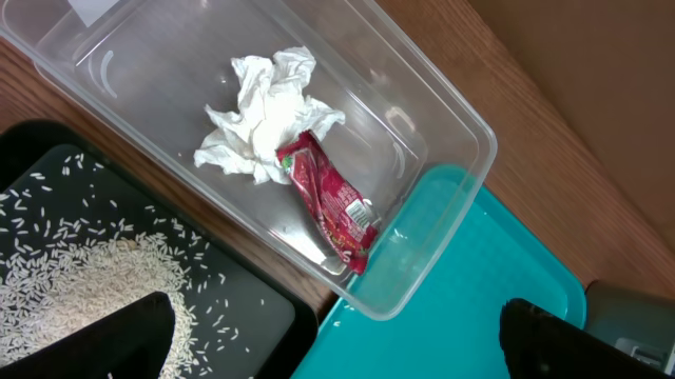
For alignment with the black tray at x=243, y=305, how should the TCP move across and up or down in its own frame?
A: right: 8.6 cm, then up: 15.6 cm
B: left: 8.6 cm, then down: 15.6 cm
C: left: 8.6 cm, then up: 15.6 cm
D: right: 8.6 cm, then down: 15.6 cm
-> B: left: 8.6 cm, then down: 15.6 cm
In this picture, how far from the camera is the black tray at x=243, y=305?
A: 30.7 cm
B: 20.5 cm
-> A: 30.7 cm
